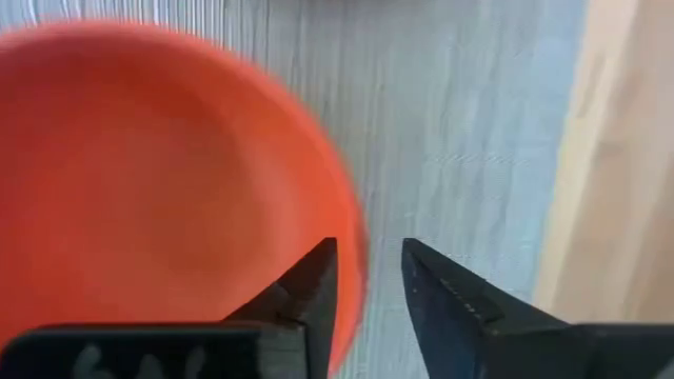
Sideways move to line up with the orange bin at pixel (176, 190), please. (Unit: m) Left 0.088 m.
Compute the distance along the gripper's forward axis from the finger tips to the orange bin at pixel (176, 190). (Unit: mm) Approx. 56 mm.
